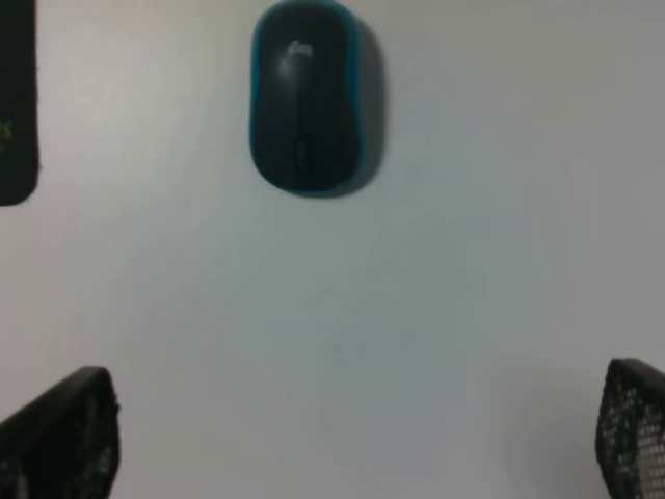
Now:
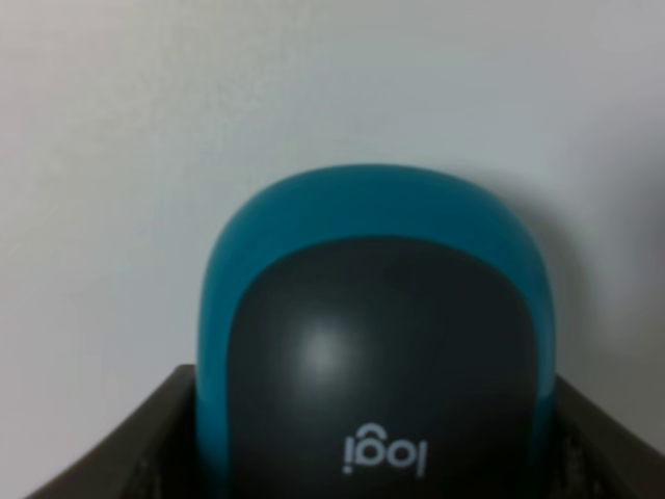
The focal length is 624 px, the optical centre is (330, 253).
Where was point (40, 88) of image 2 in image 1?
[205, 17]
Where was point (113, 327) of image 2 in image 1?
[233, 115]
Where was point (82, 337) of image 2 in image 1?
[221, 121]
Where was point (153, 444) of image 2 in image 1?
on the gripper
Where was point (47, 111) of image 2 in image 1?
[207, 25]
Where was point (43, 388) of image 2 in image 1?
[205, 148]
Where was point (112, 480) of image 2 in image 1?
on the gripper
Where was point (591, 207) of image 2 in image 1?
[425, 31]
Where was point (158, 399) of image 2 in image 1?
on the gripper
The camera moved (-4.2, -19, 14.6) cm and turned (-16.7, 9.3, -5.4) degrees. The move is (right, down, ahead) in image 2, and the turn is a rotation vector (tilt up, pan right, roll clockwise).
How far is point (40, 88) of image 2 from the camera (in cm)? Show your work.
Match in image 1: (205, 17)
Lens distortion: small
Corrected for the turn = (205, 17) rotated by (16.7, -9.3, 5.4) degrees = (99, -264)
Parallax in y = -264 - 88 = -352 px
Pixels from centre = -264 - 253 = -517 px
Depth = (focal length * move down - pixels from centre * move ahead) / parallax = (624 * (-19) - (-517) * 14.6) / (-352) = (-11856 - (-7548.2)) / (-352) = -4307.8 / (-352) = 12.2 cm
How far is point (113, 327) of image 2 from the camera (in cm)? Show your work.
Match in image 1: (233, 115)
Lens distortion: small
Corrected for the turn = (233, 115) rotated by (16.7, -9.3, 5.4) degrees = (131, -122)
Parallax in y = -122 - 327 = -449 px
Pixels from centre = -122 - 253 = -375 px
Depth = (focal length * move down - pixels from centre * move ahead) / parallax = (624 * (-19) - (-375) * 14.6) / (-449) = (-11856 - (-5475)) / (-449) = -6381 / (-449) = 14.2 cm
